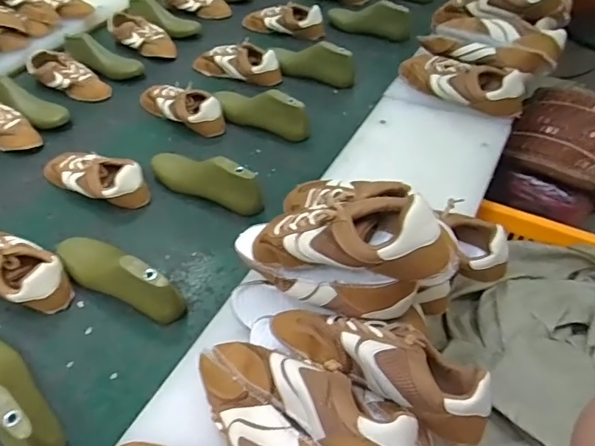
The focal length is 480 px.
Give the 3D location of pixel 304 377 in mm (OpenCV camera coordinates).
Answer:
(6, 138, 430)

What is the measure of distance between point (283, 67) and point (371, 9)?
1.016 ft

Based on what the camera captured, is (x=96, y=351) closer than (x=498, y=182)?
Yes

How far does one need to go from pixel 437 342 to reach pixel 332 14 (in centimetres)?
92.3

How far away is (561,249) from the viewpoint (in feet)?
2.912

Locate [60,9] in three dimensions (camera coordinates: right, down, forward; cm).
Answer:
(-63.8, -57.5, 124.3)

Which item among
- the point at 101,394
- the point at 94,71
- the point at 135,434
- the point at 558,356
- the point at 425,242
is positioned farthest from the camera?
the point at 94,71

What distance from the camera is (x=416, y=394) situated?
44.4 cm

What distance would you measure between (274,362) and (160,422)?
177mm

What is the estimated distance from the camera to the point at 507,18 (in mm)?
999

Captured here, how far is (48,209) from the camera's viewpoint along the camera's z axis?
2.667ft

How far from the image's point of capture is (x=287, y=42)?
4.213ft

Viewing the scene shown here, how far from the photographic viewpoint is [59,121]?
0.981m

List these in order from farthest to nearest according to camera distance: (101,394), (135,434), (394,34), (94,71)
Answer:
(394,34), (94,71), (101,394), (135,434)

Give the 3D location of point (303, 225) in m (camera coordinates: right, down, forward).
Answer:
(0.006, 0.003, 0.495)

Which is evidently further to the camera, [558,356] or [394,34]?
[394,34]

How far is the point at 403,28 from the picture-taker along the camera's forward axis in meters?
1.206

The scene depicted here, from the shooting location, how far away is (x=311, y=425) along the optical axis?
16.64 inches

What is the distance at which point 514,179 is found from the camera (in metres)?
1.120

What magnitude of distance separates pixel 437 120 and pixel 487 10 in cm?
33.5

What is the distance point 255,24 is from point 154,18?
27.7 cm

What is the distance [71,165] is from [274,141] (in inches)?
15.03

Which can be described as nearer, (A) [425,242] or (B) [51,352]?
(A) [425,242]
